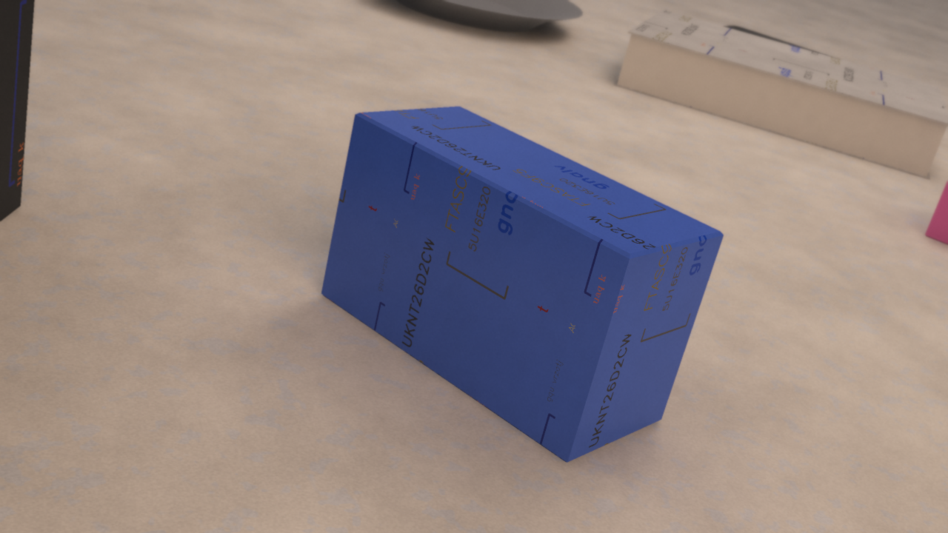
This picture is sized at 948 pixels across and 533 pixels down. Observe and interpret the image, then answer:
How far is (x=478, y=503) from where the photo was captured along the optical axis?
240 mm

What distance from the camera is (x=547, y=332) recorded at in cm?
26.0

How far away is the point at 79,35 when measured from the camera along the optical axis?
0.499 m

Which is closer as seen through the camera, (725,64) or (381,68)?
(381,68)

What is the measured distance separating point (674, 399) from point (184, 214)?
16.0 cm

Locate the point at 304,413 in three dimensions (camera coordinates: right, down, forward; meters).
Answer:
(-0.039, 0.034, 0.257)

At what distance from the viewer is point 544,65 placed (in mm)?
660

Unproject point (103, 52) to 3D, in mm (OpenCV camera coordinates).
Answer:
(-161, -93, 482)

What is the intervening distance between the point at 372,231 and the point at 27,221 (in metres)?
0.102

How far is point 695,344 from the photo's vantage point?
342 millimetres

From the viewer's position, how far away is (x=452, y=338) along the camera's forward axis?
0.281 m

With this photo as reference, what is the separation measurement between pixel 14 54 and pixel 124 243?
2.32 inches

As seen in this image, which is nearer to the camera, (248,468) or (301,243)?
(248,468)

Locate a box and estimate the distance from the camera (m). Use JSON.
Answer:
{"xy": [517, 273], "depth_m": 0.263}

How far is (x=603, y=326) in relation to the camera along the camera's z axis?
0.248 m

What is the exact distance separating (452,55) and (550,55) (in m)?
0.085

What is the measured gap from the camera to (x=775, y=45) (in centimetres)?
71.8
